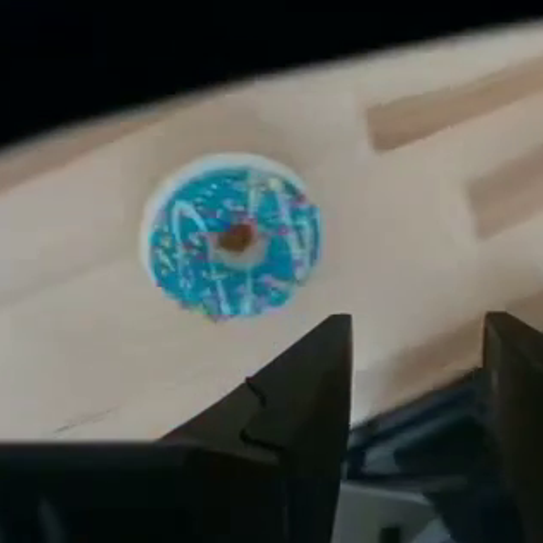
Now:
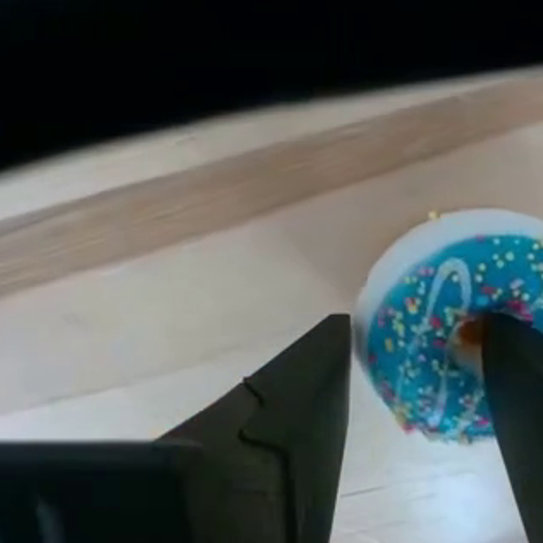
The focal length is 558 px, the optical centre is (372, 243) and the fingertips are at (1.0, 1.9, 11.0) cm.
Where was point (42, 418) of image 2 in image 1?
out of view
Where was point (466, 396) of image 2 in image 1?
[240, 285]
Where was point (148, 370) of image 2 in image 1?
[3, 298]
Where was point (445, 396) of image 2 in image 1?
[224, 292]
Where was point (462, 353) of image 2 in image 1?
[228, 258]
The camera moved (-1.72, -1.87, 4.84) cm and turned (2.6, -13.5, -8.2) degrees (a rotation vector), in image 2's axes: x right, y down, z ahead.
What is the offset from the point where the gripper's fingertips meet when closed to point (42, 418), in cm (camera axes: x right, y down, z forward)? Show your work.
Same point in image 1: out of view, so can't triangulate
Estimated depth: about 13.7 cm
Right of the camera = (x - centre x) * depth / focal length = (42 - 372) * 13.7 / 558 = -8.1 cm
Down from the camera = (y - centre y) * depth / focal length = (418 - 243) * 13.7 / 558 = 4.3 cm
Offset = (right, down, depth) - fingertips = (-8.1, 4.3, 13.7) - (1.0, 1.9, 11.0) = (-9.1, 2.4, 2.7) cm
Would the fingertips close on that exact spot? no
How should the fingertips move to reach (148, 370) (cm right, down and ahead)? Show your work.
Same point in image 1: (3, 298)
Lens distortion: small
With the camera's turn undone = (3, 298) rotated by (-2.6, 13.5, 8.2) degrees = (163, 277)
Parallax in y = 277 - 370 = -93 px
Pixels from centre = 277 - 243 = 34 px
Depth = (focal length * move down - pixels from centre * move ahead) / parallax = (558 * (-1.87) - 34 * 4.84) / (-93) = (-1043.46 - 164.56) / (-93) = -1208.02 / (-93) = 13.0 cm
Right of the camera = (x - centre x) * depth / focal length = (148 - 372) * 13.0 / 558 = -5.2 cm
Down from the camera = (y - centre y) * depth / focal length = (370 - 243) * 13.0 / 558 = 3.0 cm
Offset = (right, down, depth) - fingertips = (-5.2, 3.0, 13.0) - (1.0, 1.9, 11.0) = (-6.2, 1.1, 2.0) cm
Would the fingertips close on that exact spot? no
